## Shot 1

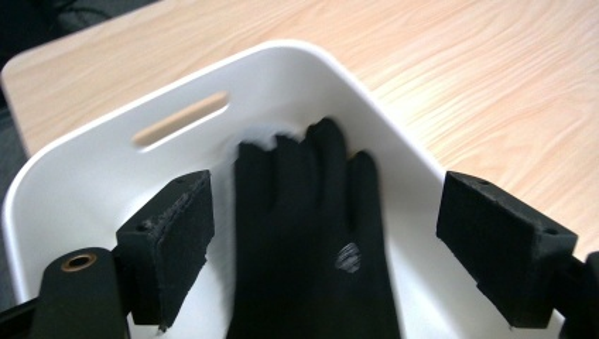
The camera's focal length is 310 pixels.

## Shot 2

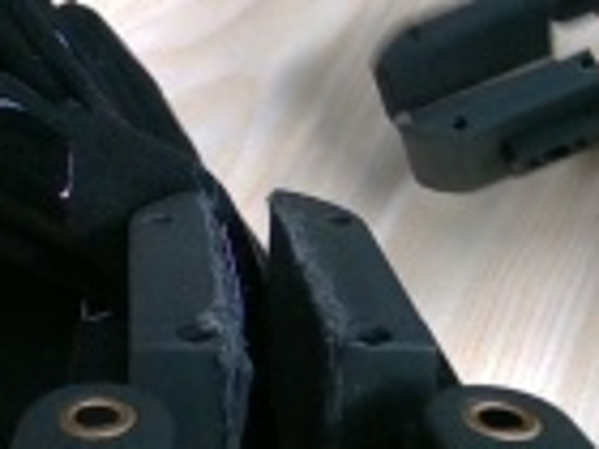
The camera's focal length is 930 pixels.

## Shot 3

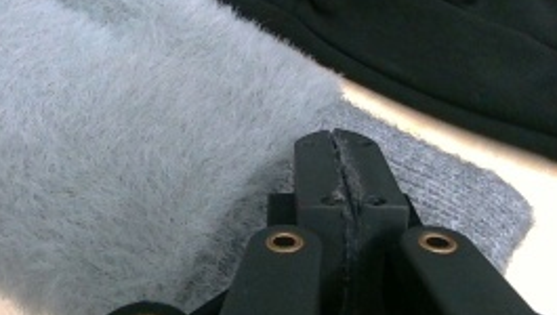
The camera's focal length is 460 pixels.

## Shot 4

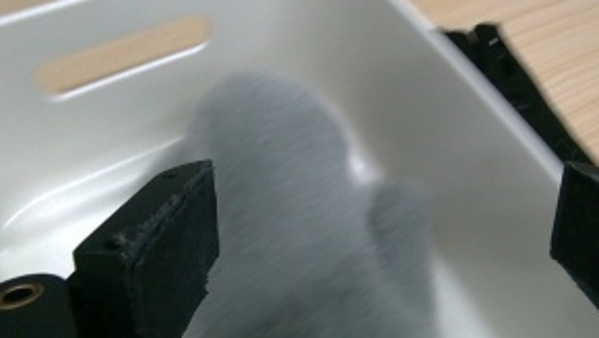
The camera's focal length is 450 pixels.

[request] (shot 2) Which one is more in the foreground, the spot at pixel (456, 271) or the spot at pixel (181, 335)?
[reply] spot at pixel (181, 335)
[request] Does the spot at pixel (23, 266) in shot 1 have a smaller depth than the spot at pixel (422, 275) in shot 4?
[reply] yes
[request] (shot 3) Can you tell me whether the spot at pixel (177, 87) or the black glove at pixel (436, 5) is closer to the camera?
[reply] spot at pixel (177, 87)
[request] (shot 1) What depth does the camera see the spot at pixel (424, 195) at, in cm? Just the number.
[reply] 18.9
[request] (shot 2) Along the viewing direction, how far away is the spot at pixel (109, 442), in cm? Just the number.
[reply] 6.8
